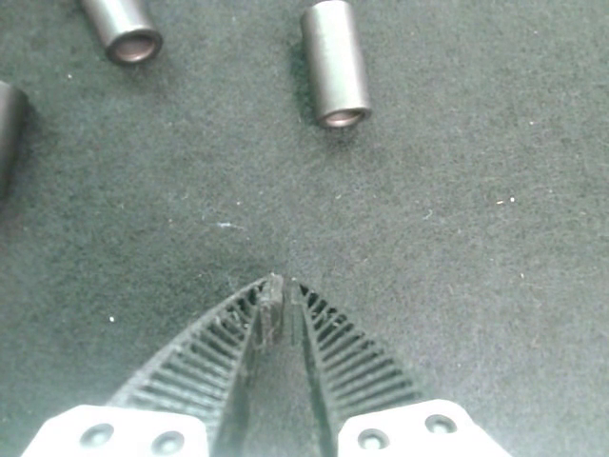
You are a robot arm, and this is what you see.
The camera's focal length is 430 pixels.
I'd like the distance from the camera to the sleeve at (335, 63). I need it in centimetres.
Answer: Maybe 13.5 centimetres.
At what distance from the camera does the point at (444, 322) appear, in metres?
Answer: Somewhere near 0.141 metres.
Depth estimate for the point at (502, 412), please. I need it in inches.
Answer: Around 5.4 inches.
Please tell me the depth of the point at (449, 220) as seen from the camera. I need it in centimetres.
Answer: It's 14.5 centimetres away.
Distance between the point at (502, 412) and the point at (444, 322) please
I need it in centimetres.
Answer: That's roughly 3.3 centimetres.
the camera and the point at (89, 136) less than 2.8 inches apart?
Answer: No.
